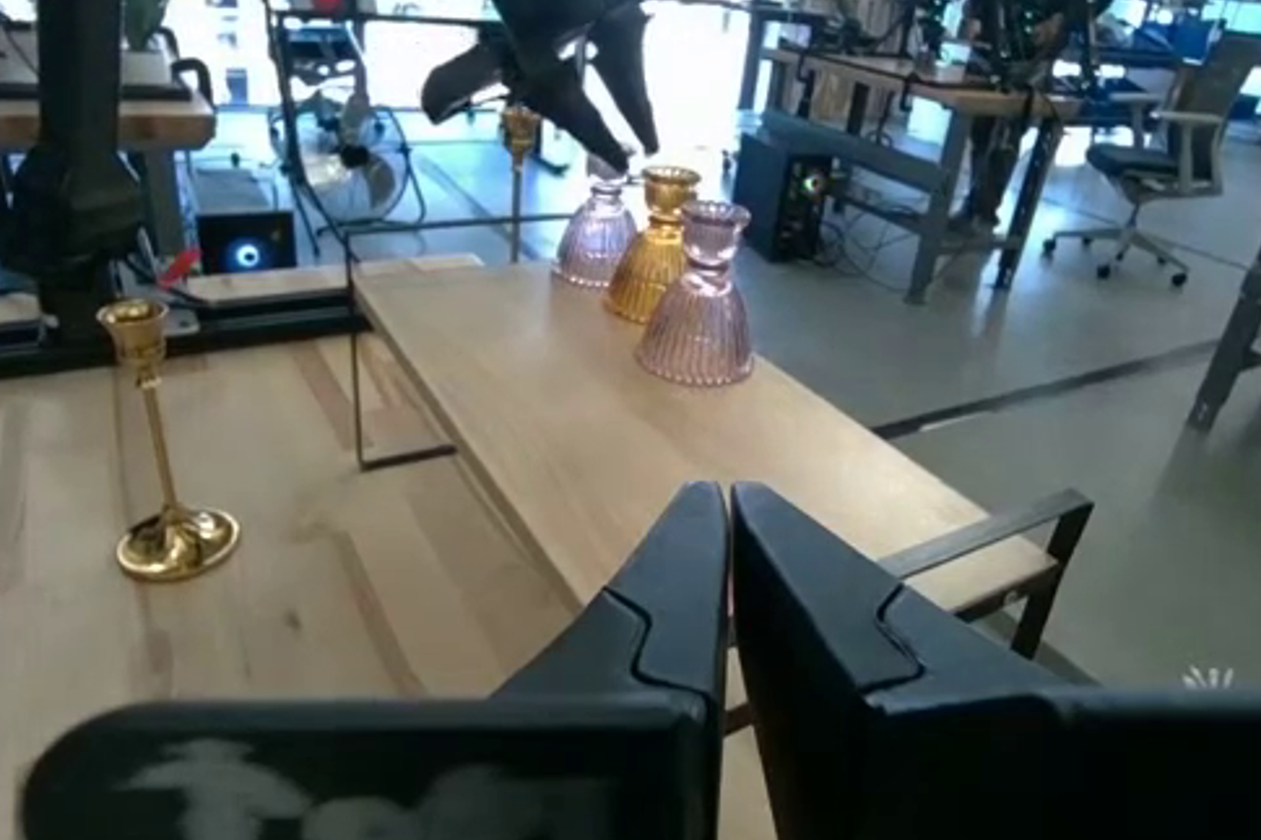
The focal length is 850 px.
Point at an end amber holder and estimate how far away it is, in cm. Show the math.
Location: (653, 261)
Edge pixels: (633, 322), (681, 168)
Size in the image = √((681 - 633)² + (322 - 168)²) = 161 px
Actual size ≈ 9.9 cm
Depth = focal length · actual size / size in the image = 850 · 9.9 / 161 = 52.3 cm
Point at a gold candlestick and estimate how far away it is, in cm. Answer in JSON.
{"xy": [180, 542], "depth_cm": 50.6}
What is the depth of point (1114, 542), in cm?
212.5
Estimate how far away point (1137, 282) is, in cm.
403.6
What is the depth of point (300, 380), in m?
0.720
